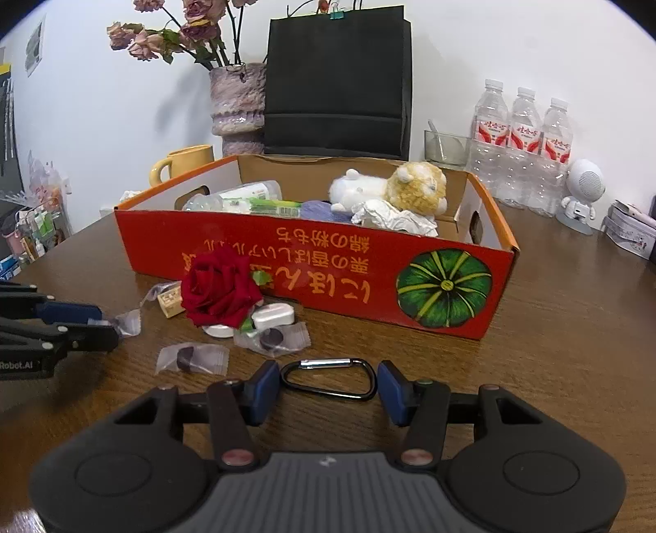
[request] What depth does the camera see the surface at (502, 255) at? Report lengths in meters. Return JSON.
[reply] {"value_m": 0.154}
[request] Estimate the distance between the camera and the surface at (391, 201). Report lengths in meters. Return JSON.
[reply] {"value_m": 0.289}
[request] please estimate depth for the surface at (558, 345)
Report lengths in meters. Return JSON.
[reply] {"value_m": 0.186}
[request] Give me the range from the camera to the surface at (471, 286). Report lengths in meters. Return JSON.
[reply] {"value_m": 0.171}
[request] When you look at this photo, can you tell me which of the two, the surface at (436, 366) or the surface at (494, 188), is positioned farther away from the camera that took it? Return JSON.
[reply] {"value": "surface at (494, 188)"}
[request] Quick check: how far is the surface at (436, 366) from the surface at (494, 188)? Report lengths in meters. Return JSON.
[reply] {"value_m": 0.445}
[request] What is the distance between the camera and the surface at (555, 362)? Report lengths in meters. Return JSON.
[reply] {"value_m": 0.173}
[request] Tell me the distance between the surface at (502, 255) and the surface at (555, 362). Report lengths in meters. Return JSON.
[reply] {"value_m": 0.098}
